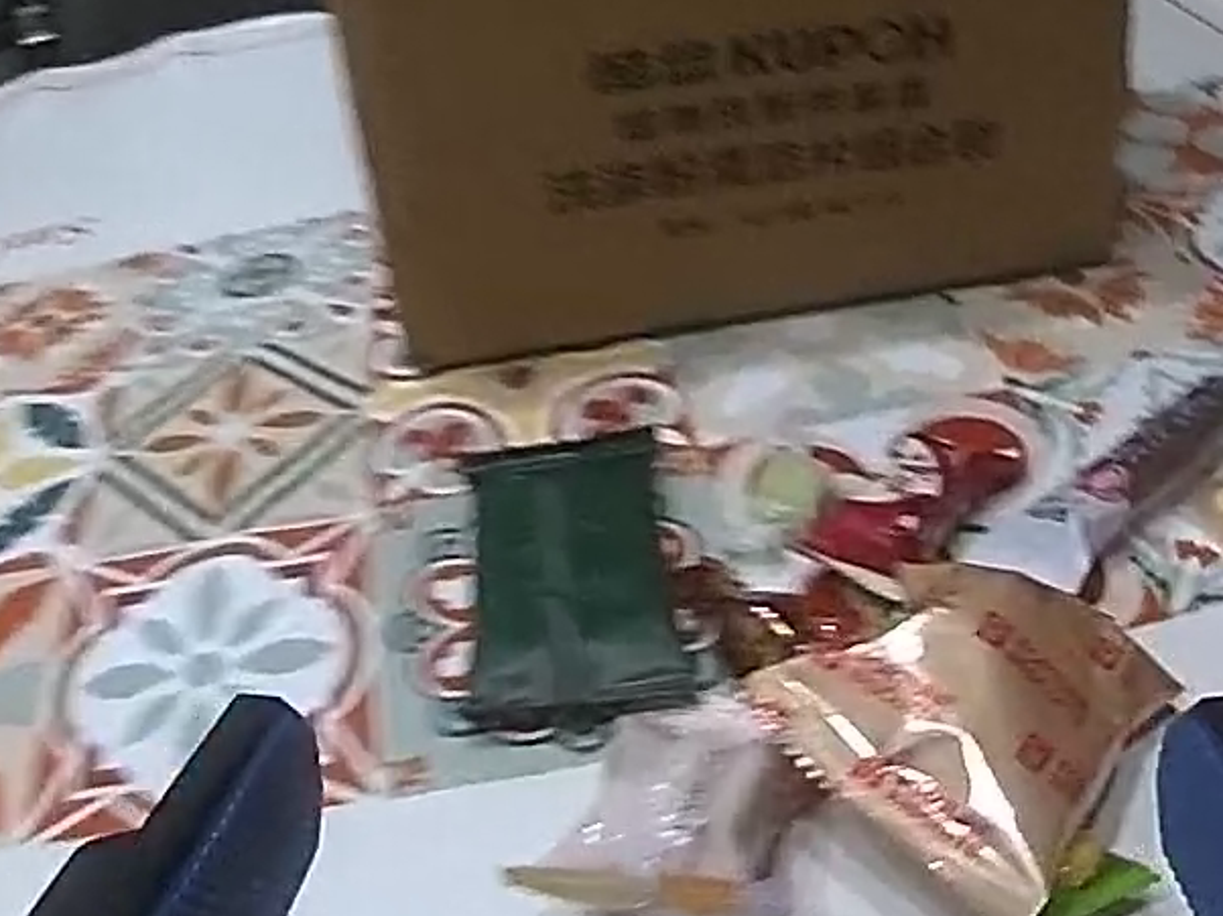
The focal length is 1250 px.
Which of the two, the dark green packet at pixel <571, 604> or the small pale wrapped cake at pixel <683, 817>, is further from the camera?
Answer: The dark green packet, I'd say.
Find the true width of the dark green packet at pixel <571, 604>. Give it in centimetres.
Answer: 4.7 centimetres wide.
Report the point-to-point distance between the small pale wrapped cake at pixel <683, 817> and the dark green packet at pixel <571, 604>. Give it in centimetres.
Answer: Roughly 8.0 centimetres in a straight line.
